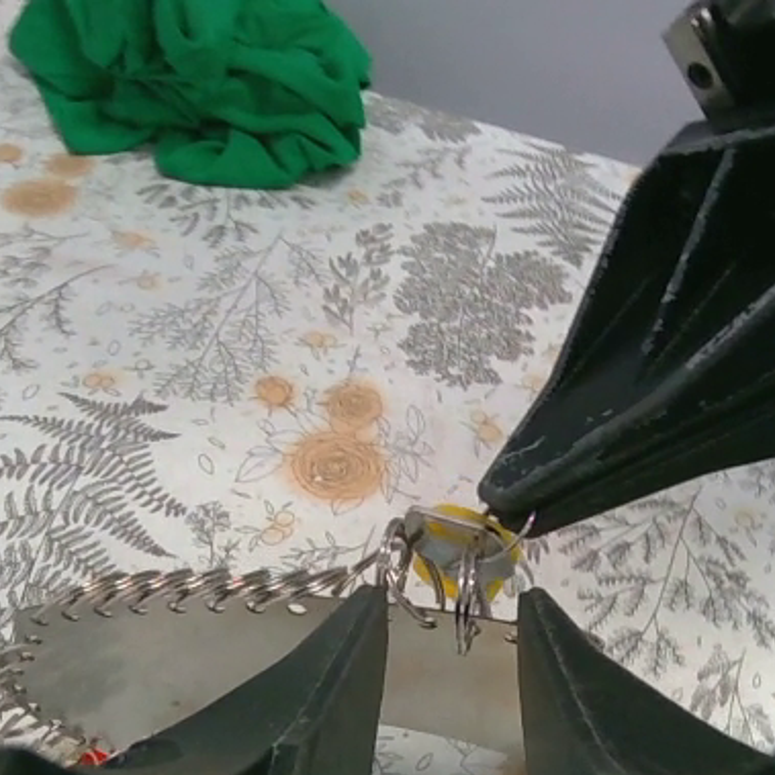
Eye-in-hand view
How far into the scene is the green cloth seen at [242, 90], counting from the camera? 477 mm
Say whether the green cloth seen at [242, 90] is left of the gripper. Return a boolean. true
